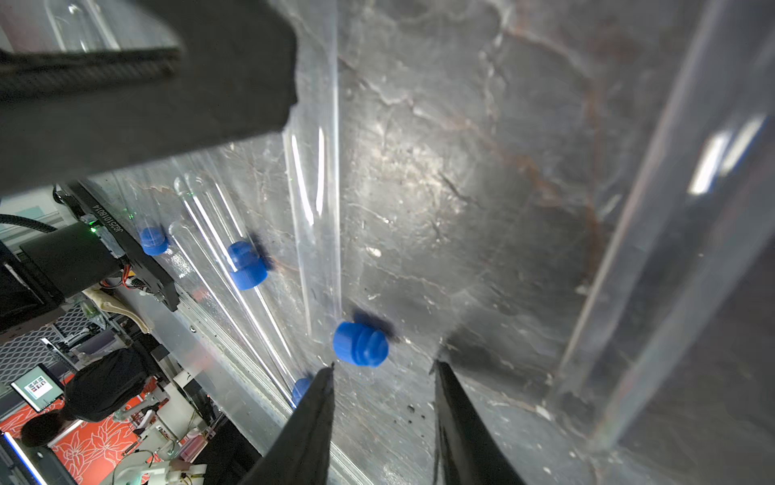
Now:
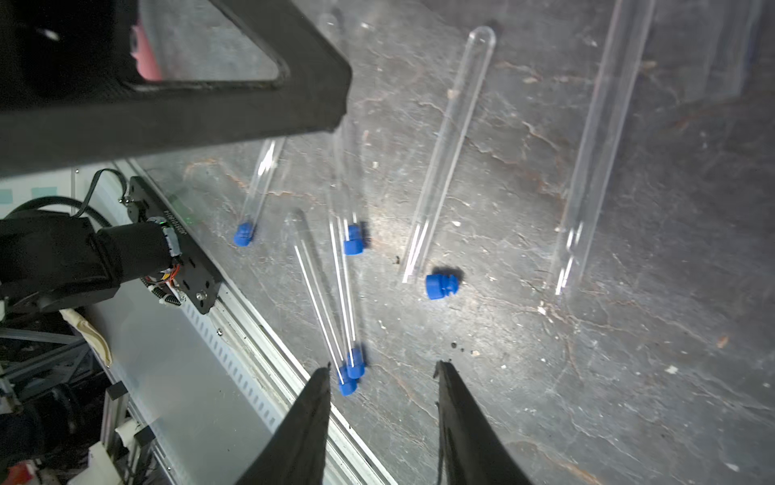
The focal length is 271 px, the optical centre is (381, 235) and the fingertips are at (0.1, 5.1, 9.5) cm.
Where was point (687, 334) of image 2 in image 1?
out of view
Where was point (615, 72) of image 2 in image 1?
out of view
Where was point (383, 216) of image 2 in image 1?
[273, 229]
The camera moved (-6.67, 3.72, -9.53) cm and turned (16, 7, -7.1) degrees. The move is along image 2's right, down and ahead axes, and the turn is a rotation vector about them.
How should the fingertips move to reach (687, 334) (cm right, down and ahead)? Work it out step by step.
Match in image 1: out of view, so can't triangulate
Estimated depth ≈ 13.9 cm
Right of the camera ≈ 15.7 cm
Down from the camera ≈ 4.8 cm
Offset = (right, down, depth) - fingertips = (15.7, 4.8, 13.9) - (0.1, 5.1, 9.5) = (15.6, -0.3, 4.4) cm
Would the fingertips close on that exact spot? no
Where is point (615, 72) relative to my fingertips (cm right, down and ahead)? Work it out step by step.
Match in image 1: out of view, so can't triangulate
Estimated depth ≈ 13.3 cm
Right of the camera ≈ 11.5 cm
Down from the camera ≈ -7.4 cm
Offset = (right, down, depth) - fingertips = (11.5, -7.4, 13.3) - (0.1, 5.1, 9.5) = (11.4, -12.5, 3.8) cm
Would the fingertips close on that exact spot? no
